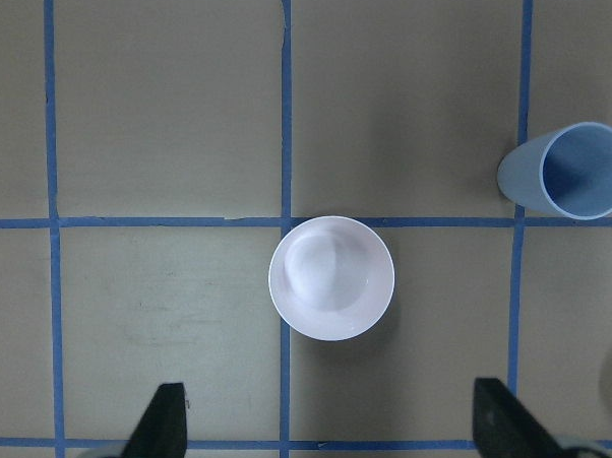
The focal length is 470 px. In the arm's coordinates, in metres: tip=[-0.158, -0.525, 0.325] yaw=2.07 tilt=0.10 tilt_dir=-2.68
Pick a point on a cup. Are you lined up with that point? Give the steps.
Cup: at (558, 174)
Going straight down, the gripper lands at: (303, 272)
Offset right in the picture ≈ 0.252 m
Offset up in the picture ≈ 0.095 m
Picture right, in the arm's axes = (cos(yaw), sin(yaw)) = (cos(2.07), sin(2.07)) = (-0.479, 0.878)
Picture up, in the arm's axes = (-sin(yaw), cos(yaw)) = (-0.878, -0.479)
Move = offset right × picture right + offset up × picture up = 0.252 × (-0.479, 0.878) + 0.095 × (-0.878, -0.479) = (-0.204, 0.176) m
New position = tip + move = (-0.158, -0.525) + (-0.204, 0.176) = (-0.362, -0.349) m
Length of the move = √((-0.204)² + 0.176²) = 0.269 m
Lined up (within 0.02 m)? 0.269 ≥ 0.02, so no
